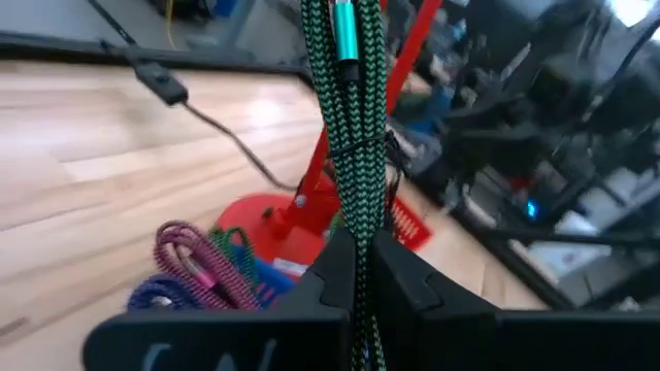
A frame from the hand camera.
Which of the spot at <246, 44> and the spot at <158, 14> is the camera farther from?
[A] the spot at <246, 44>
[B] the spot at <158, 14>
[A] the spot at <246, 44>
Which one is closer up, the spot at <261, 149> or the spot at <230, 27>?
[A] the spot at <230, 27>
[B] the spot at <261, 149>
[B] the spot at <261, 149>
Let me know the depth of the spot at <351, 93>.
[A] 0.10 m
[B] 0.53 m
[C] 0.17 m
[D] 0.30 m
[A] 0.10 m
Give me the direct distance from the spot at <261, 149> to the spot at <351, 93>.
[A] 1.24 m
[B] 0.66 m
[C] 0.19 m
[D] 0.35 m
[D] 0.35 m
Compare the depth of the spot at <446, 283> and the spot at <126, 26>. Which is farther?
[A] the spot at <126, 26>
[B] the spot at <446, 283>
[A] the spot at <126, 26>
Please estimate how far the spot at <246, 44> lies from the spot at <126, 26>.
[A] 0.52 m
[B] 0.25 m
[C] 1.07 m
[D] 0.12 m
[C] 1.07 m
